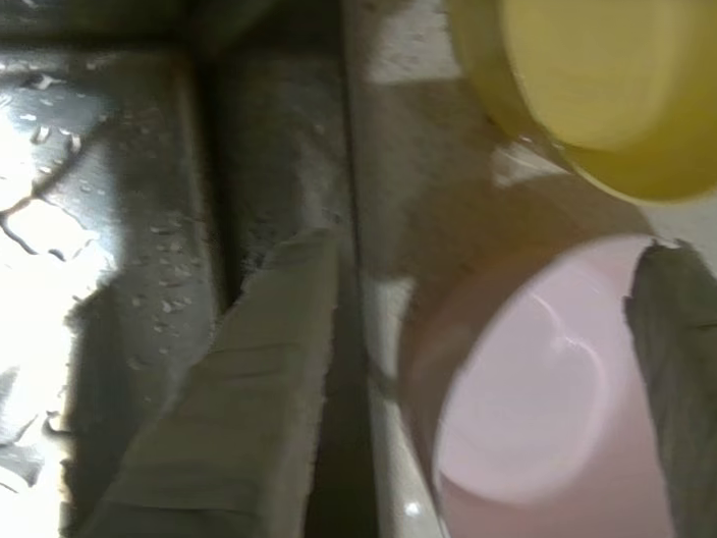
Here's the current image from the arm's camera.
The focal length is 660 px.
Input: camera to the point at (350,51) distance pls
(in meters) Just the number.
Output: 0.197
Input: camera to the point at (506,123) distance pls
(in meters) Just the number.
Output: 0.200
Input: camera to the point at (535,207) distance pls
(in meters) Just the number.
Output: 0.225
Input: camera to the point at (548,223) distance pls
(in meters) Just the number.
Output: 0.228
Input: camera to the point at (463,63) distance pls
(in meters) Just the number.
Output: 0.201
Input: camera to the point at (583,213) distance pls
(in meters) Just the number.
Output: 0.233
